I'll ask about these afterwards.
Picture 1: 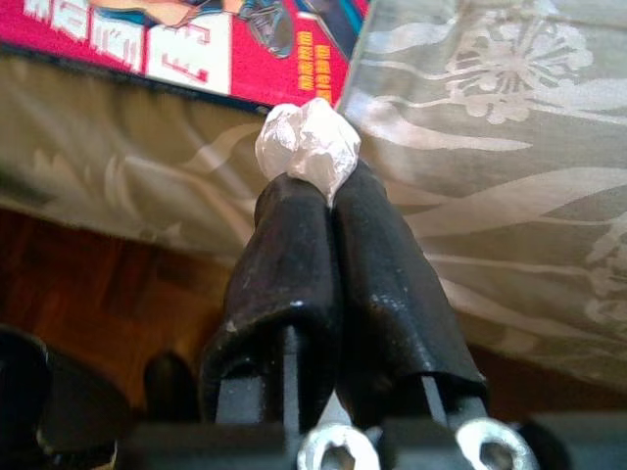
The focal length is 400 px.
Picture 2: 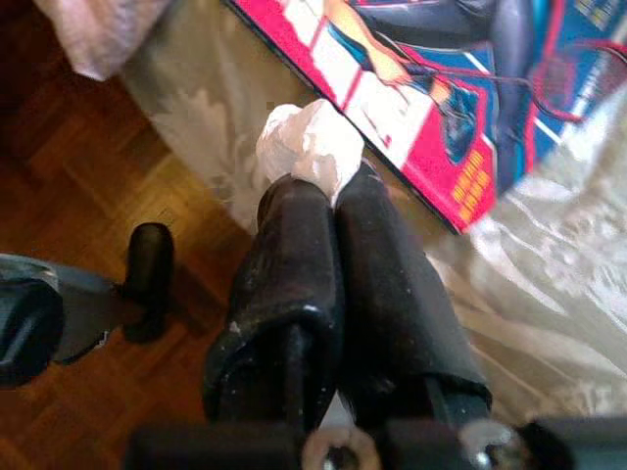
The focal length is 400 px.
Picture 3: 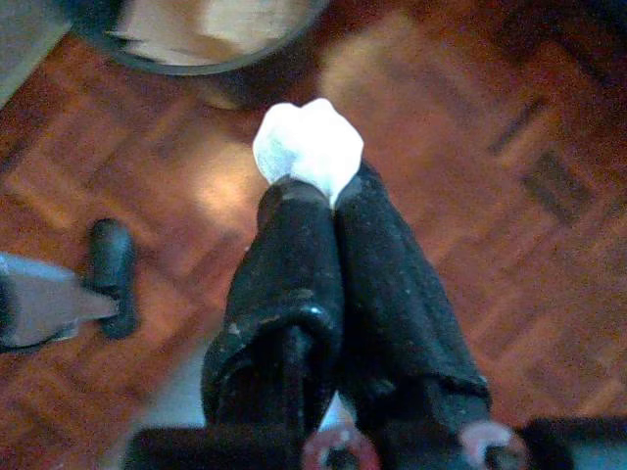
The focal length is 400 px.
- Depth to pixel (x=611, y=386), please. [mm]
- 685 mm
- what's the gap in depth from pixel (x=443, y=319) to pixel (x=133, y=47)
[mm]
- 366 mm
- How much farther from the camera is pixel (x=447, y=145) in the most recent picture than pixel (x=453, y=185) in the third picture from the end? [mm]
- 459 mm
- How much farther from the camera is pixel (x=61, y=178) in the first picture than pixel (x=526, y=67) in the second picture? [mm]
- 53 mm
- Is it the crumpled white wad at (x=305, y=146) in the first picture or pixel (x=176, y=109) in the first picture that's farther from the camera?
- pixel (x=176, y=109) in the first picture
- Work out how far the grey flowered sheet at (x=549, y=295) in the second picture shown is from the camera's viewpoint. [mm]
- 230 mm
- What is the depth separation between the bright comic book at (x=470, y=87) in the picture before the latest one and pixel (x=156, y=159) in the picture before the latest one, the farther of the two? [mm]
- 472 mm
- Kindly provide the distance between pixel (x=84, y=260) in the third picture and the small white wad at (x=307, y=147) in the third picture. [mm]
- 711 mm
